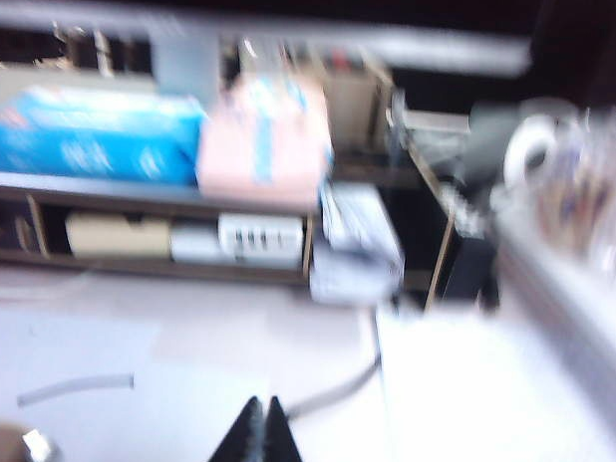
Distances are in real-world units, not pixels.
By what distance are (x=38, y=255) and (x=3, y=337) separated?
76 millimetres

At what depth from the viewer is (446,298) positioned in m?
0.475

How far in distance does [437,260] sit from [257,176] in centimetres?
18.7

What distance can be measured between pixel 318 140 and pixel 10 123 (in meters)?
0.264

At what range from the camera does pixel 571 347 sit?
17.26 inches

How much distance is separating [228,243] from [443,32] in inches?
10.63

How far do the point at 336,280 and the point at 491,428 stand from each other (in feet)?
0.544

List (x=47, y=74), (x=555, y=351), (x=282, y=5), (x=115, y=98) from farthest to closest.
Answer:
(x=47, y=74)
(x=115, y=98)
(x=555, y=351)
(x=282, y=5)

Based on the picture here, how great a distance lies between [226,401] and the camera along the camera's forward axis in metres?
0.348

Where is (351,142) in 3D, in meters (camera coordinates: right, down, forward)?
(0.056, -0.115, 0.588)

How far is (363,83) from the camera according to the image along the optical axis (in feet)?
1.844

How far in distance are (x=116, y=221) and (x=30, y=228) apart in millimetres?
71

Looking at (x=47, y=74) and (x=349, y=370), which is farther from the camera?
(x=47, y=74)

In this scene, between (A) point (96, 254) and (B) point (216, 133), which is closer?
(B) point (216, 133)

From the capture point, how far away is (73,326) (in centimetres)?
40.7

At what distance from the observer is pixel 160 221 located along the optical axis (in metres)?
0.437

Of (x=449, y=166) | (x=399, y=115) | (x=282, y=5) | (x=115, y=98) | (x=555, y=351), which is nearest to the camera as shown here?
(x=282, y=5)

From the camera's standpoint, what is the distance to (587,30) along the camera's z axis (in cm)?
70.0

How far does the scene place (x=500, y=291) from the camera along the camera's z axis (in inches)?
20.33

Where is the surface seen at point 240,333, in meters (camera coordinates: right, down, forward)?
(-0.062, 0.094, 0.417)

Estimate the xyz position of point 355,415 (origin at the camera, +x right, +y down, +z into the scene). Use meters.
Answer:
(0.036, 0.141, 0.347)

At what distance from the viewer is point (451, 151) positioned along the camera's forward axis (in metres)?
0.663

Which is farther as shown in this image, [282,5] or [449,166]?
[449,166]
